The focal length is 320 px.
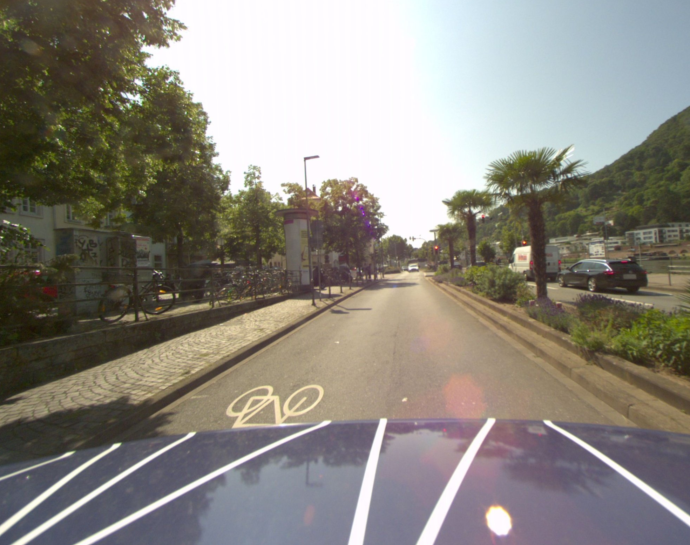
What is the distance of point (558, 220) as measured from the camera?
6627 mm

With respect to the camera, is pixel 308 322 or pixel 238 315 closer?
pixel 308 322

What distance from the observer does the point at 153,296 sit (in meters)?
7.46

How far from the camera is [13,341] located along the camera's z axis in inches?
205

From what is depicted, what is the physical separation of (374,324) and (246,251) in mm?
30051

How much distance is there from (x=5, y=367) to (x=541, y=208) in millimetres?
9328

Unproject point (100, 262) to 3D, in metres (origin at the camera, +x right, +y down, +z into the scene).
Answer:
(-6.20, -0.28, 9.11)

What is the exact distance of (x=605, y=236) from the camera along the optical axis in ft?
70.9

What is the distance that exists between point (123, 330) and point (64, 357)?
179cm

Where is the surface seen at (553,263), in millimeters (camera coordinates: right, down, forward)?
(13779, -590, 19437)

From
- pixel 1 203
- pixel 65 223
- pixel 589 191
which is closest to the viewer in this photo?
pixel 589 191

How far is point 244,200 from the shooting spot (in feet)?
78.5

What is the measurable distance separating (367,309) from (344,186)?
1660 cm

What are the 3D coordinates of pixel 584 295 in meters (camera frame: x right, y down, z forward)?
(11.01, 1.07, 13.39)

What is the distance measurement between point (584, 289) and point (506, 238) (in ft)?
88.1

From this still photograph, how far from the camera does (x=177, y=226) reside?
1622cm

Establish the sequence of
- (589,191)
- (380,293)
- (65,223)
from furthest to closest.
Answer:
(65,223) > (380,293) > (589,191)

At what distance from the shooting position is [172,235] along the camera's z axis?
14502mm

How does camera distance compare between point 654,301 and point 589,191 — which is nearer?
point 589,191

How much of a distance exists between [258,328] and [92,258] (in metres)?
4.52

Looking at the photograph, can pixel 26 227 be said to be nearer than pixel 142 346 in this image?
No

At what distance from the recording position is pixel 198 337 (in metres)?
7.79

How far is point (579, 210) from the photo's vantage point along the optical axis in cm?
649
